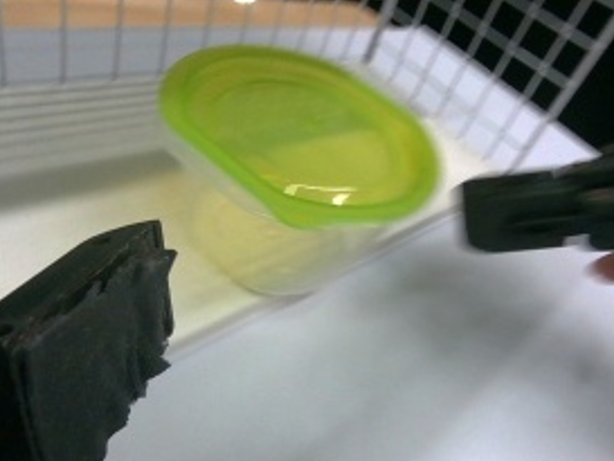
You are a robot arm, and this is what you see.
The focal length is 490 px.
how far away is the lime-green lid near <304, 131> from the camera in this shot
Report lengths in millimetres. 196 millimetres
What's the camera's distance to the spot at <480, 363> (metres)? 0.225 metres
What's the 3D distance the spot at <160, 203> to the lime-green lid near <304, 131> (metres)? 0.071 metres
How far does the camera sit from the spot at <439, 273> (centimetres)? 26.3 centimetres
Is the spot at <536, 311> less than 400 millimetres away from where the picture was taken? yes
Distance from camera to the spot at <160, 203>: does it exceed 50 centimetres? no
